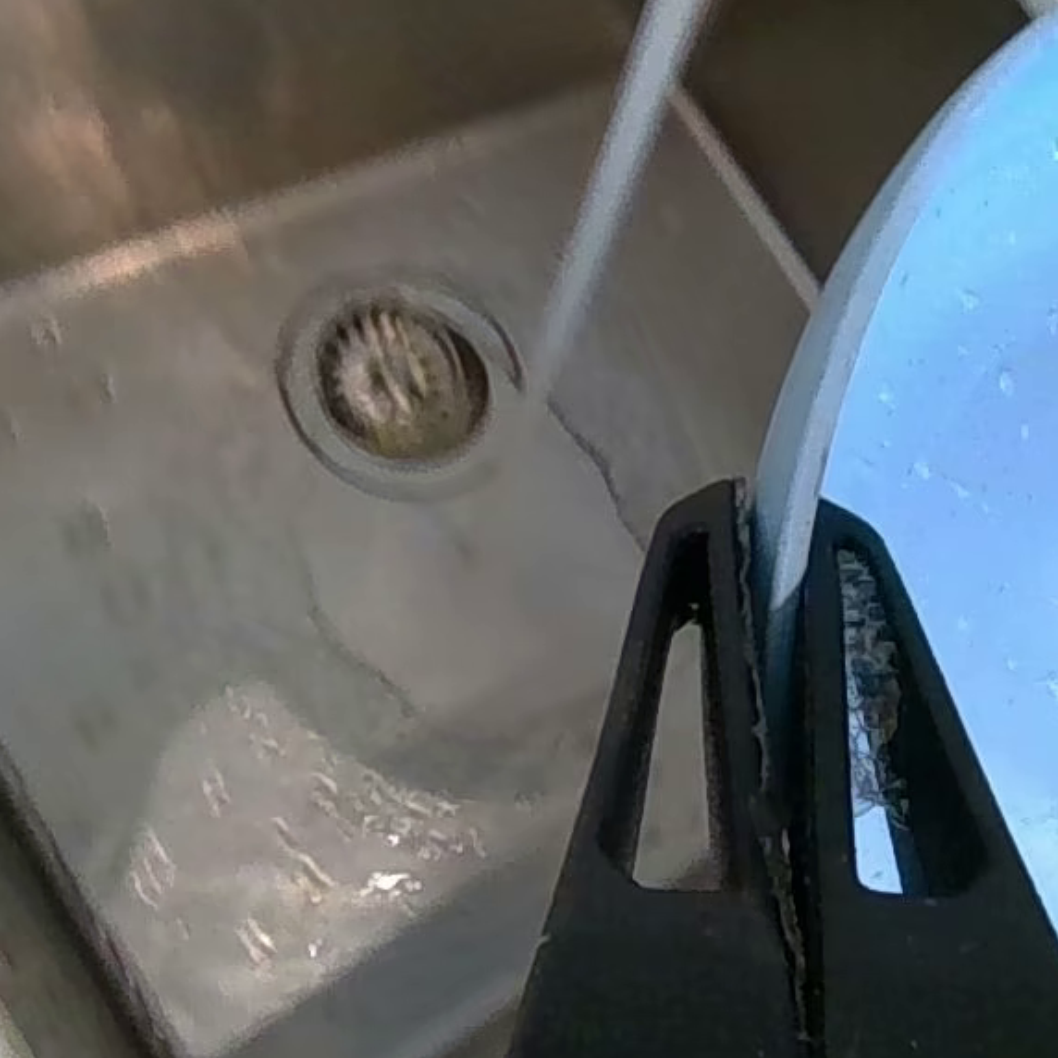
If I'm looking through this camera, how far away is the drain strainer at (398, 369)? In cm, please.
56.2 cm.
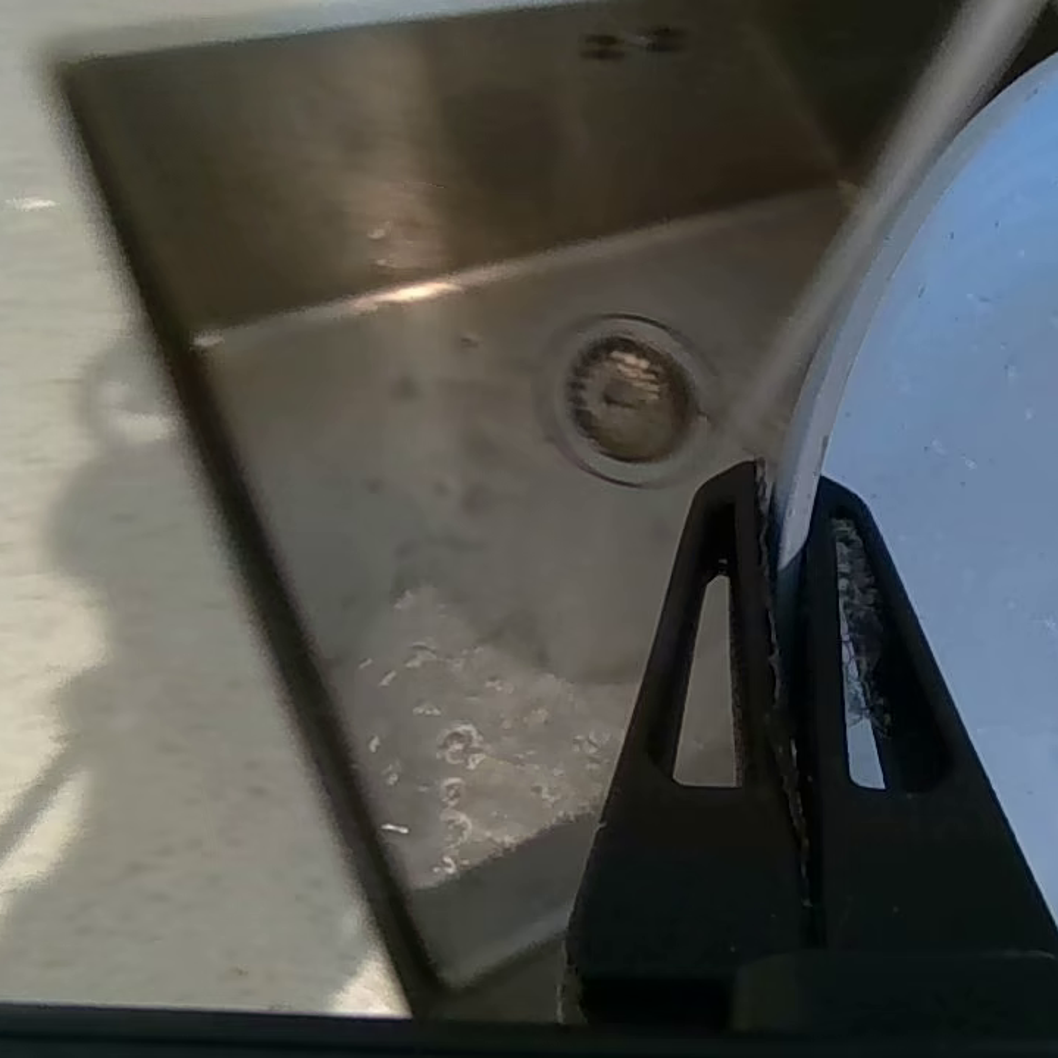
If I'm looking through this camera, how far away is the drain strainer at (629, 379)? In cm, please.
59.0 cm.
